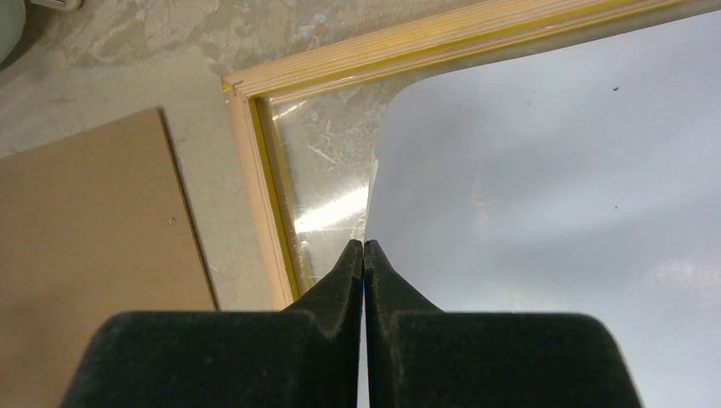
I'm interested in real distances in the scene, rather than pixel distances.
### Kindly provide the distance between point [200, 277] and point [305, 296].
198 millimetres

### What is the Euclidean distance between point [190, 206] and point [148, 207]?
35 millimetres

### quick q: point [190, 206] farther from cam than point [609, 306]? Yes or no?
Yes

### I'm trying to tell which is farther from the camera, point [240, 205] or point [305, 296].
Point [240, 205]

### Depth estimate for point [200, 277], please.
258 millimetres

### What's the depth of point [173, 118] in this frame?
241 millimetres

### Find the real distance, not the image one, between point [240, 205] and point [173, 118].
73 millimetres

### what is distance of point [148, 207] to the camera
259 millimetres

